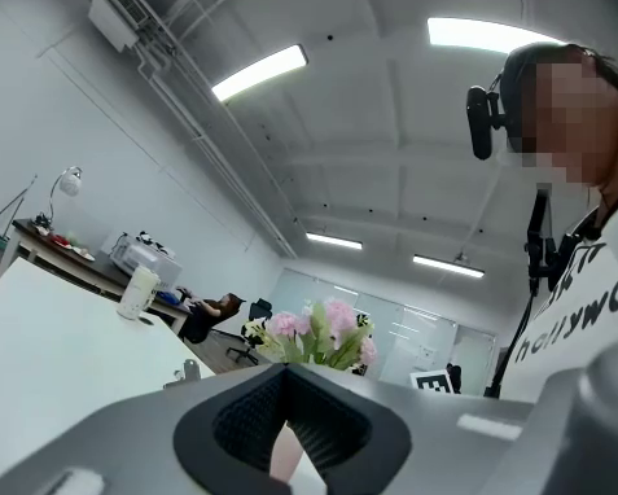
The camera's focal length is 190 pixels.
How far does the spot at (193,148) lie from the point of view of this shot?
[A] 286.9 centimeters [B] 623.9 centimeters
A
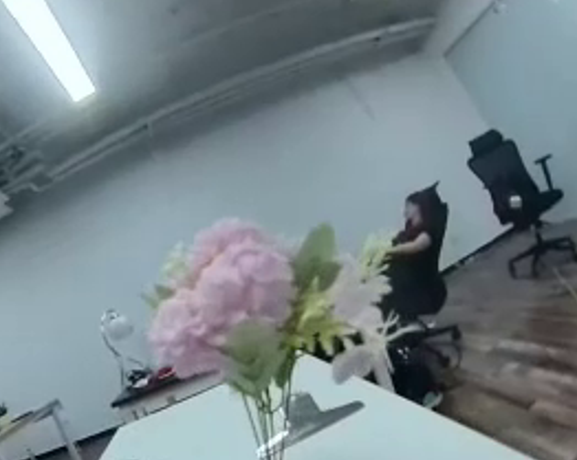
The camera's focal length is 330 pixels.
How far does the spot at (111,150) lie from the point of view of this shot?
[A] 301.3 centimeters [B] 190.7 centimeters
A
